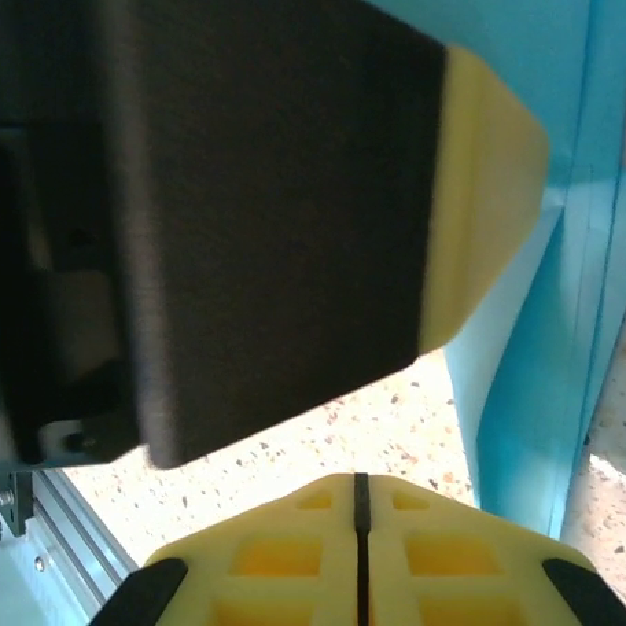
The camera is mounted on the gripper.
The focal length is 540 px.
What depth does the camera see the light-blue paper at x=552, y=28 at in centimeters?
9.7 centimetres
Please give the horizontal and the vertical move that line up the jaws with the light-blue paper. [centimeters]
right 3.4 centimetres, then up 7.4 centimetres
